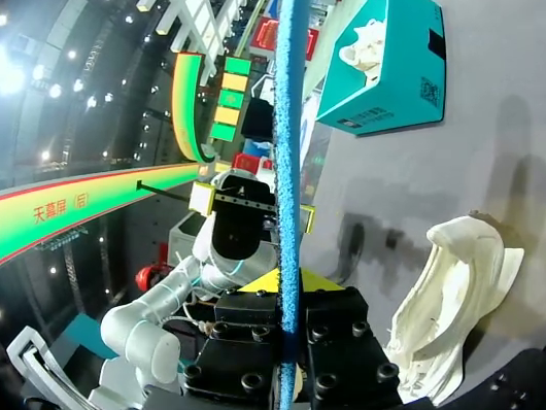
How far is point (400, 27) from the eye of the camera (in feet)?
0.72

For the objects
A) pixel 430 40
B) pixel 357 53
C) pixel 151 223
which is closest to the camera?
pixel 430 40

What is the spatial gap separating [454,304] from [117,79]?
7114 mm

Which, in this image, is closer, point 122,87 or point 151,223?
point 122,87

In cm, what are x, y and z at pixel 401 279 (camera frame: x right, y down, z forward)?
(21.3, 13.2, 30.9)

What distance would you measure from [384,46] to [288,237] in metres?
0.33

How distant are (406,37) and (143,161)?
26.818ft

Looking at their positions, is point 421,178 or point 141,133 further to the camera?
point 141,133

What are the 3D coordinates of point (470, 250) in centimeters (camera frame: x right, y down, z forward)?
(15.7, 4.1, 11.9)

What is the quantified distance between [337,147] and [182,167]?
25.930 feet

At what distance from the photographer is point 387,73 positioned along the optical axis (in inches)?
9.34

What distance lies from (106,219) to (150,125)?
3.56 metres

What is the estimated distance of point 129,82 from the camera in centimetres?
473.7

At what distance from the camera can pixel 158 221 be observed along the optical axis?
7141 mm

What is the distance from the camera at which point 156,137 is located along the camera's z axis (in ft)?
22.52

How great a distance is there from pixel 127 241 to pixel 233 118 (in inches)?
237.28

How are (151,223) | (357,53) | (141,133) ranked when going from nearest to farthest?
(357,53)
(141,133)
(151,223)

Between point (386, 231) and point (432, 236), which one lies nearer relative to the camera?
point (432, 236)

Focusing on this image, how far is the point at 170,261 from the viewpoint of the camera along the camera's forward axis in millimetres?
5394

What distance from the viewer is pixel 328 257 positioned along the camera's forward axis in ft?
2.12

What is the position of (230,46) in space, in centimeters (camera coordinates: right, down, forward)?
(-177.3, -594.4, 662.1)

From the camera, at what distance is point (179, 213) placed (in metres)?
7.38

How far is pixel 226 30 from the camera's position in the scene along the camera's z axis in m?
6.39
